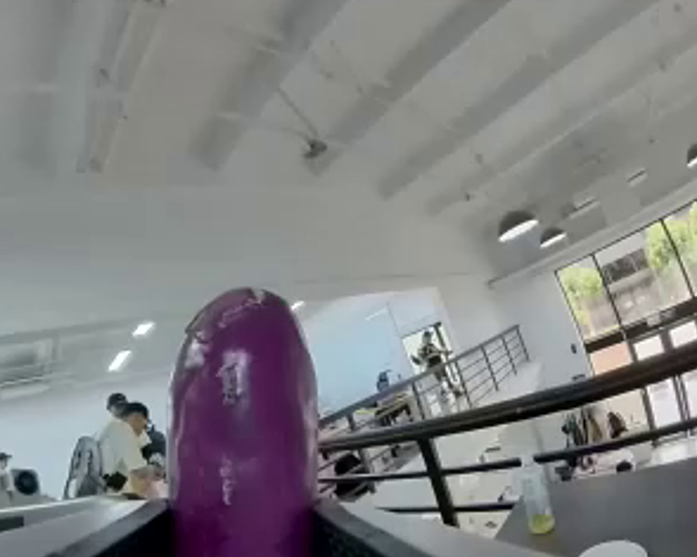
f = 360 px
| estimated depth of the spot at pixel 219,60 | 7.7 ft. |
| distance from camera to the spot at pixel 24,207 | 6.3 ft. |
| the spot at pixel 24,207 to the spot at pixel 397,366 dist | 18.8 ft. |
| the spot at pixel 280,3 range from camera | 7.1 ft. |
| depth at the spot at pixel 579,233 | 22.8 ft. |
